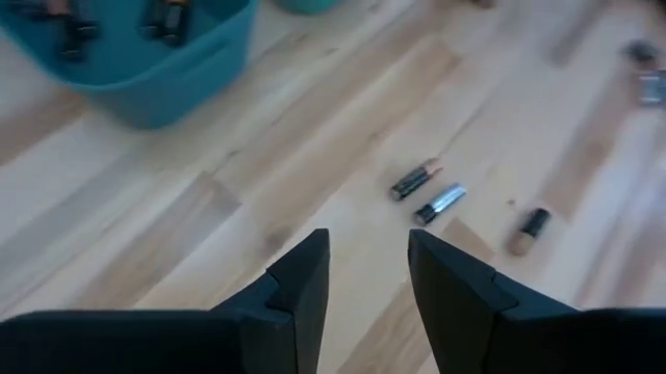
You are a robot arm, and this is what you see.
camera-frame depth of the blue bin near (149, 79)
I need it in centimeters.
~18.6 centimeters
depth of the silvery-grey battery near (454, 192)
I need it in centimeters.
~28.5 centimeters
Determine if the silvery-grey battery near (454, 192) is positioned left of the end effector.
nope
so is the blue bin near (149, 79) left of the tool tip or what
yep
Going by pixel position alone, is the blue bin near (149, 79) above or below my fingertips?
above
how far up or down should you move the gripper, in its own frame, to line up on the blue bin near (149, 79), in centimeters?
up by 5.0 centimeters
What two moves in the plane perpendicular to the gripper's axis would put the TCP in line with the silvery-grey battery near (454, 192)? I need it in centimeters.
right by 8.9 centimeters and down by 4.4 centimeters
